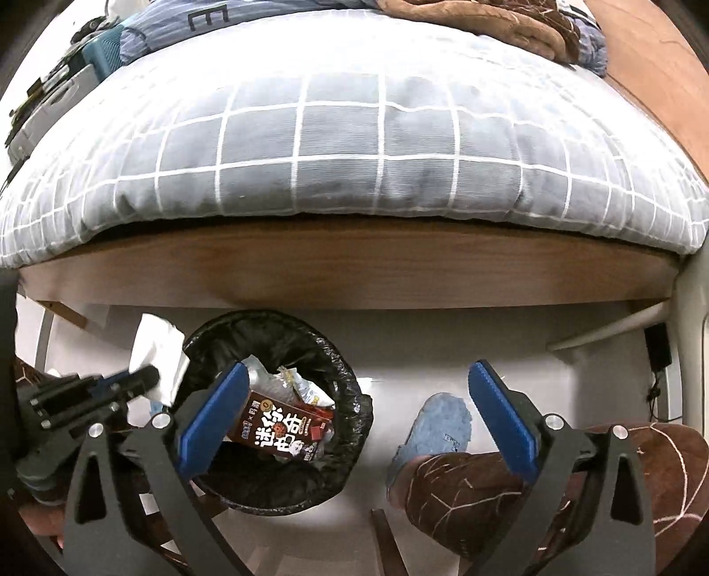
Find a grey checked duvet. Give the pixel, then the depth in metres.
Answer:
[354,146], 0.142 metres

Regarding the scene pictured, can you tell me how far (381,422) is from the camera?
51.7cm

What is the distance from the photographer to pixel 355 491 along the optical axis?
1.499 ft

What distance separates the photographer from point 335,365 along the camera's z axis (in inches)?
12.74

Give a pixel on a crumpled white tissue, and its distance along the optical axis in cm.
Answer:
(155,349), 16.4 cm

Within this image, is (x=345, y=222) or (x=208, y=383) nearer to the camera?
(x=345, y=222)

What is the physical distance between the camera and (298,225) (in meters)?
0.21

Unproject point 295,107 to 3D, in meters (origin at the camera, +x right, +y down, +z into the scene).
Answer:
(-0.039, -0.108, 0.133)

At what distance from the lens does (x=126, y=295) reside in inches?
12.36

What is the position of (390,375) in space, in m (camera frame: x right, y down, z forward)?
(0.062, 0.185, 0.559)

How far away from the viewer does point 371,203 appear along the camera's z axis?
0.16m

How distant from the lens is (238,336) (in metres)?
0.38

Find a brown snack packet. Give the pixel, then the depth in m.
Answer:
(283, 430), 0.375 m

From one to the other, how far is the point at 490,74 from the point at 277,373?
0.52 metres

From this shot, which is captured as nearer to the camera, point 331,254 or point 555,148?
point 555,148

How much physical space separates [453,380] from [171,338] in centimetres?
54.4

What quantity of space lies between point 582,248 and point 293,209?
0.29m

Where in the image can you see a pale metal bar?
(607, 328)

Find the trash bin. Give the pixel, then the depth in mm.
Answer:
(354, 398), 303 mm

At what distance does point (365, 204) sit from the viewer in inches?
6.48

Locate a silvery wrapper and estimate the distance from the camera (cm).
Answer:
(262, 372), 42.6 cm

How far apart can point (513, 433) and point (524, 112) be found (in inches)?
8.36

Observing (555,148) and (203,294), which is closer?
(555,148)
